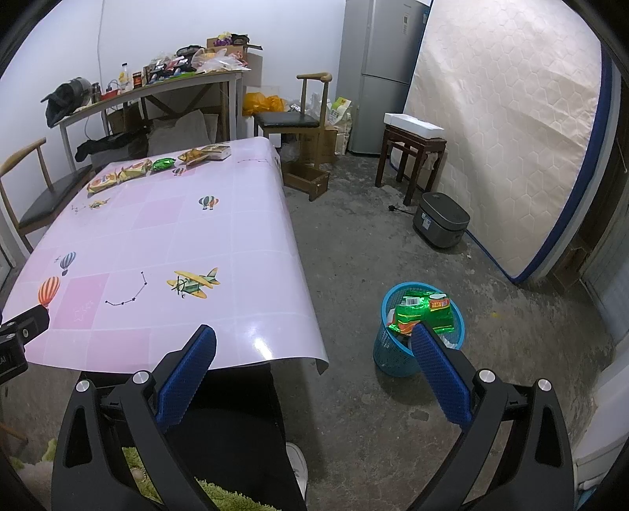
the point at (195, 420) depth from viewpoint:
19.7 centimetres
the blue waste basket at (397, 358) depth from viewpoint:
57.0 centimetres
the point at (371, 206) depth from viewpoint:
136.8 centimetres
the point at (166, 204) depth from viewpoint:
39.5 centimetres
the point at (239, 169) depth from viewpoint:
52.2 centimetres
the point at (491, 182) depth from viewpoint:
103.3 centimetres
